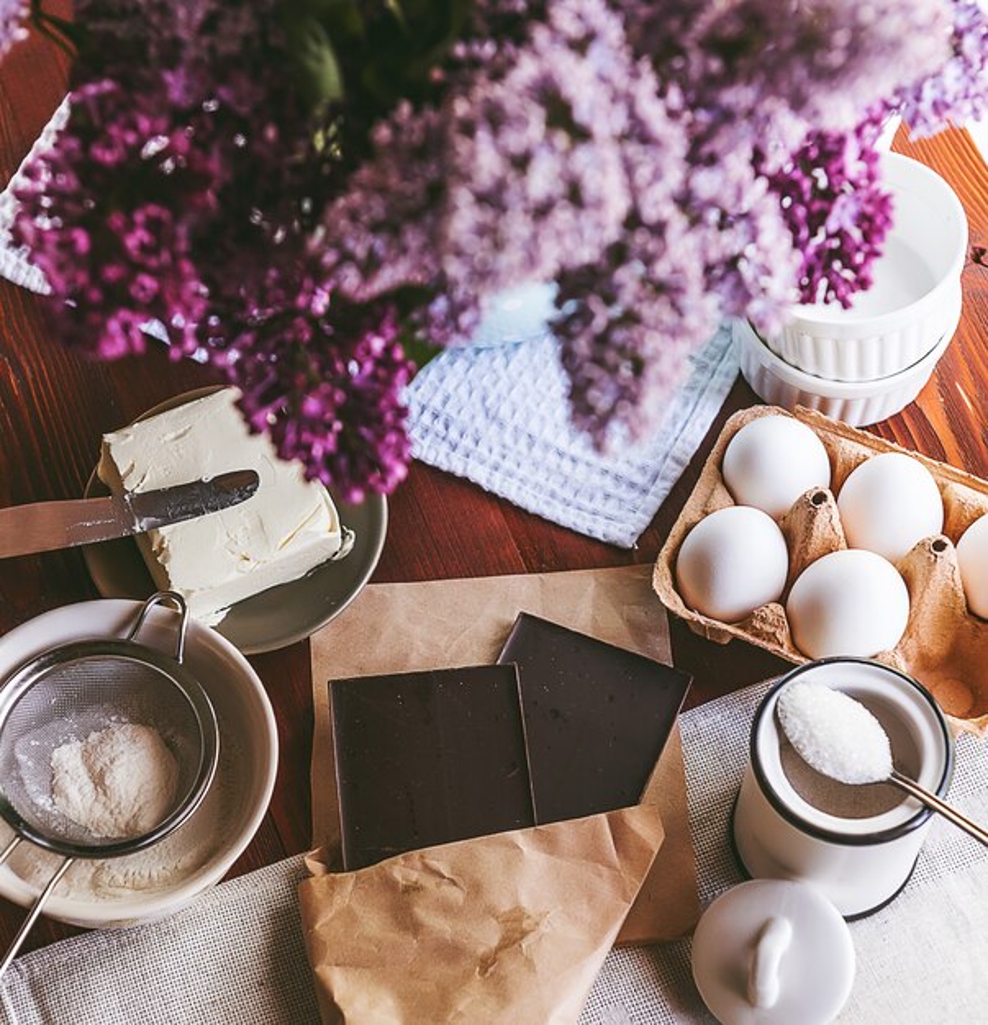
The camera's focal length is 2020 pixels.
Along its longest axis, how long is the stacked ramekin @ (879, 316)?
Physically, the stacked ramekin @ (879, 316) is about 11.4 cm in length.
How wide is the block of butter from the gripper's point of view?
The block of butter measures 7.3 cm across.
Planning a pinch grasp on the white sugar jar: how wide is it?
The white sugar jar has a width of 8.6 cm.
Set the gripper width for the gray ceramic plate: how wide is it?
Measured across, the gray ceramic plate comes to 11.8 cm.
Work out how far the block of butter @ (233, 531) is from the folded cloth napkin @ (543, 444).
Between the block of butter @ (233, 531) and the folded cloth napkin @ (543, 444), the distance is 15.3 cm.
I'm wondering whether the crumpled brown paper @ (479, 641) is less wide than 7 cm. Reply YES or NO.
NO
